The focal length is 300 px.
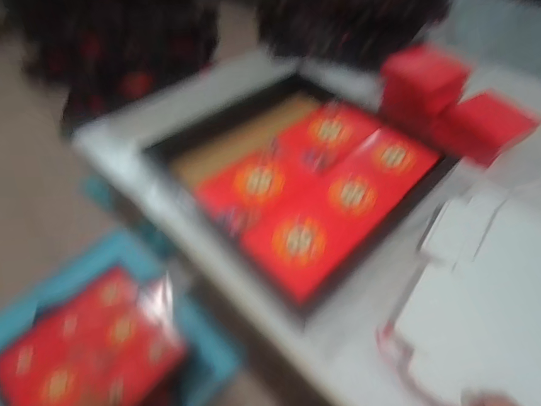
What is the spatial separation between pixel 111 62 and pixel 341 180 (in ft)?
2.408

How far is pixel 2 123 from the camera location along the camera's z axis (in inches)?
56.15

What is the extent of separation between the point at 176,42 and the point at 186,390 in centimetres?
102.7

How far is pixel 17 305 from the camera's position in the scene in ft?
3.761

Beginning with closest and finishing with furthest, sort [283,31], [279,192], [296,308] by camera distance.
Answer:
[296,308] → [279,192] → [283,31]

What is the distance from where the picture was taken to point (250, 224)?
47.3cm

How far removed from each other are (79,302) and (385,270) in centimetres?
100.4

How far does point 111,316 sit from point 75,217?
566mm

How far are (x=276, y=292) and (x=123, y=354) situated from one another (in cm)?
74.8

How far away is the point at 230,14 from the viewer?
973 mm

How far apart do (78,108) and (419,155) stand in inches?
40.72

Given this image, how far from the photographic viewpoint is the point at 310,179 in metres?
0.527

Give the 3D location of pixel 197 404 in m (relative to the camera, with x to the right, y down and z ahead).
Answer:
(-0.213, 0.597, 0.915)

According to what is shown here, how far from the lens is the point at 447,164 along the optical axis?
55.4 cm

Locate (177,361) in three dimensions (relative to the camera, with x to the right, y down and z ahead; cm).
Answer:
(-28.5, 49.6, 97.3)

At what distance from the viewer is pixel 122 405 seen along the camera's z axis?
84.8cm

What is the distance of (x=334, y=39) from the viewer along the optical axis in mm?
799

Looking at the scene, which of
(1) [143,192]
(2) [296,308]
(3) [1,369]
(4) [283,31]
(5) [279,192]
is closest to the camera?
(2) [296,308]

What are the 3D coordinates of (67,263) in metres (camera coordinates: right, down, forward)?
(-0.812, 0.243, 1.287)

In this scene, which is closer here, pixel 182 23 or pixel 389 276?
pixel 389 276

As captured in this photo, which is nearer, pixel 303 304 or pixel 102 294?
pixel 303 304

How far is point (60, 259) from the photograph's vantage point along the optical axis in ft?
4.243

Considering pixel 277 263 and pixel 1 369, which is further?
pixel 1 369
